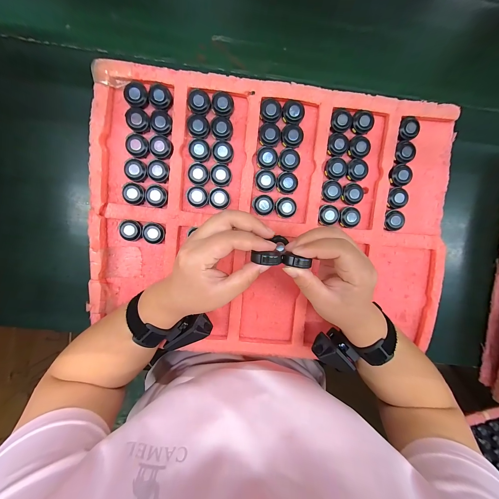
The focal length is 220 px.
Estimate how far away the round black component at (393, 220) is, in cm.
31.6
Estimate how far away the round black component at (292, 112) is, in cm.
29.7
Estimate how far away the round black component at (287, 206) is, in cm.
31.0
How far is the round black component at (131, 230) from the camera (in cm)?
30.0
